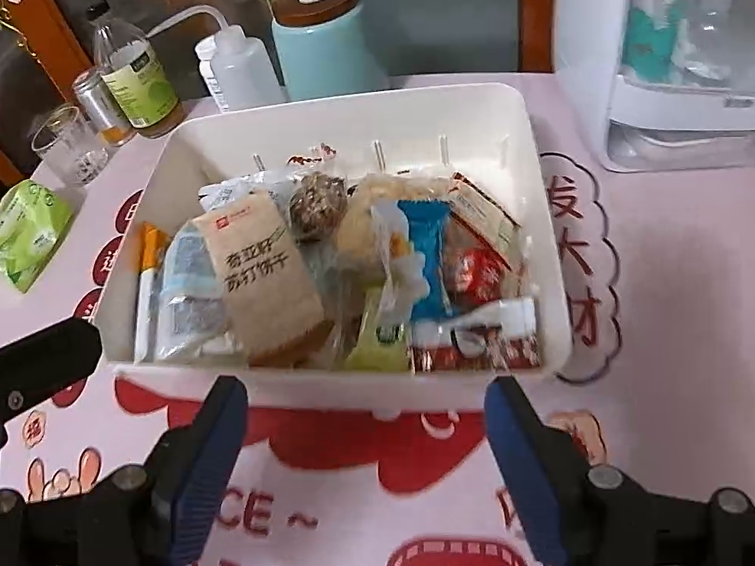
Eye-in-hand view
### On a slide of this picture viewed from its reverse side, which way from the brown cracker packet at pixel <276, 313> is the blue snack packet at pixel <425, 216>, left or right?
left

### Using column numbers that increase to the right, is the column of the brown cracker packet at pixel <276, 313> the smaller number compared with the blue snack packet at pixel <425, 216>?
yes

